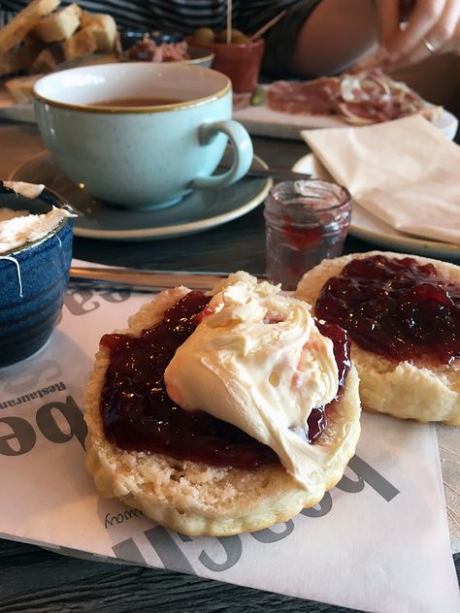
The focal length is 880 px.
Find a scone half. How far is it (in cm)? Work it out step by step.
Position in the image: (206, 482)
Edge pixels: (87, 443), (334, 484)
Apparent size = √((334 − 87)² + (484 − 443)²) = 250 px
Real size ≈ 7.3 cm
Distance = focal length × real size / apparent size = 880 × 7.3 / 250 = 25.7 cm
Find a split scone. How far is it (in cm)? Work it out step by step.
Position in the image: (221, 408)
Edge pixels: (87, 439), (357, 379)
Apparent size = √((357 − 87)² + (439 − 379)²) = 277 px
Real size ≈ 8.2 cm
Distance = focal length × real size / apparent size = 880 × 8.2 / 277 = 26.1 cm
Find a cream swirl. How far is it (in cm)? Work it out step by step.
Position in the image: (258, 370)
Edge pixels: (215, 290), (316, 468)
Apparent size = √((316 − 215)² + (468 − 290)²) = 205 px
Real size ≈ 6.0 cm
Distance = focal length × real size / apparent size = 880 × 6.0 / 205 = 25.8 cm
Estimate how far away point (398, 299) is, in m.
0.308
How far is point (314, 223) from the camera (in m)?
0.359
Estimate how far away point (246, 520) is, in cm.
25.6
